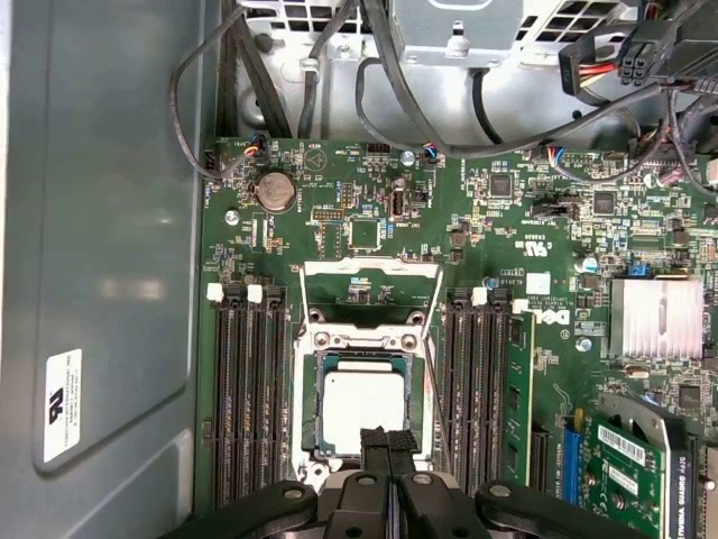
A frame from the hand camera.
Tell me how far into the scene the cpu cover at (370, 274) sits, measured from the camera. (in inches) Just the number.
9.6

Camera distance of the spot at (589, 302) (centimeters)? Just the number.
24.5

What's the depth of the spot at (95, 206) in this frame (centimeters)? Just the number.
14.8

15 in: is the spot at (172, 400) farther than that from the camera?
No

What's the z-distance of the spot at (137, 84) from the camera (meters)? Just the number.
0.173

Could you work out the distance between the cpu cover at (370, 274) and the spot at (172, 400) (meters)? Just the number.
0.119

